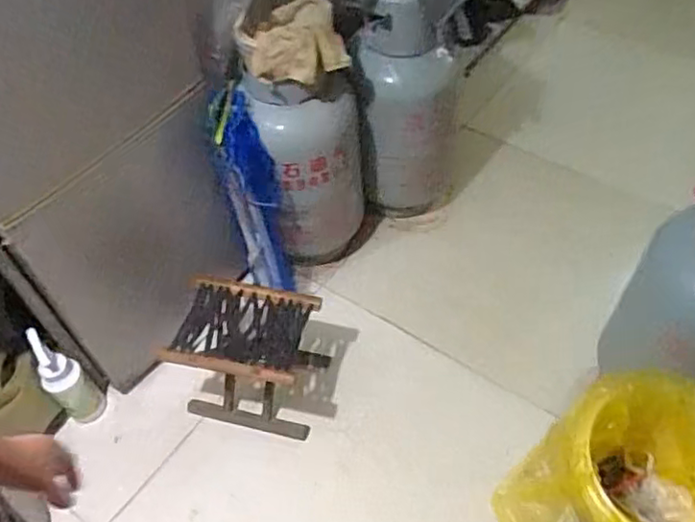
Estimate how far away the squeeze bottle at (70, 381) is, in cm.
142.4
